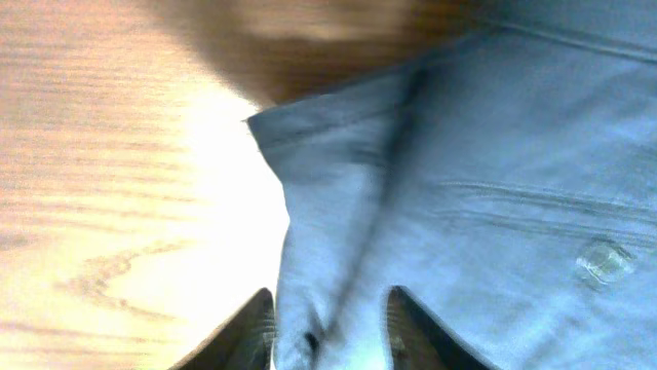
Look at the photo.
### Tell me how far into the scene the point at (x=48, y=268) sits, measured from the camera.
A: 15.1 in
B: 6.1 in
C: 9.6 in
B

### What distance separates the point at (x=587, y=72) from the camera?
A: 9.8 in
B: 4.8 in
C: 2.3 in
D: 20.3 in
B

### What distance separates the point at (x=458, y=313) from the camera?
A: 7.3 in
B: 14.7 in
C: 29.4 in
A

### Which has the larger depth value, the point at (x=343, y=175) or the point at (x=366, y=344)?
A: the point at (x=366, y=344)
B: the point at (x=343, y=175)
A

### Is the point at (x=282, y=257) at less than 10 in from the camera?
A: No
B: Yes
B

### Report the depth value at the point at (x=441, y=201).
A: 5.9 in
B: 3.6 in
A

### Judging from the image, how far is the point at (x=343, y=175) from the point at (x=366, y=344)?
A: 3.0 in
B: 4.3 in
B

